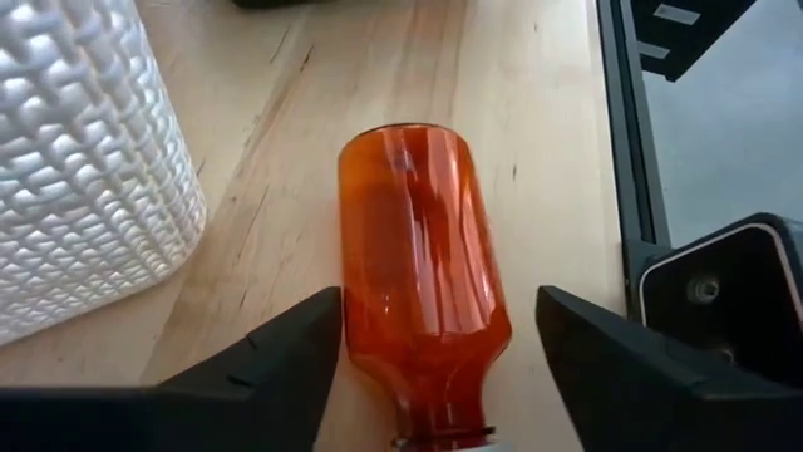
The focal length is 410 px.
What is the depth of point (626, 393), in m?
0.070
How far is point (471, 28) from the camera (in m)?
0.191
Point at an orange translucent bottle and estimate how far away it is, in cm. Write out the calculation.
Location: (420, 271)
Endpoints: (343, 290), (500, 284)
Apparent size = √((500 − 343)² + (290 − 284)²) = 157 px
Physical size ≈ 4.0 cm
Depth = focal length × physical size ÷ apparent size = 410 × 4.0 ÷ 157 = 10.4 cm
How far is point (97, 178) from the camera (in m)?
0.071
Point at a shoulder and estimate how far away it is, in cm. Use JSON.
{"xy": [358, 313], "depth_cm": 9.9}
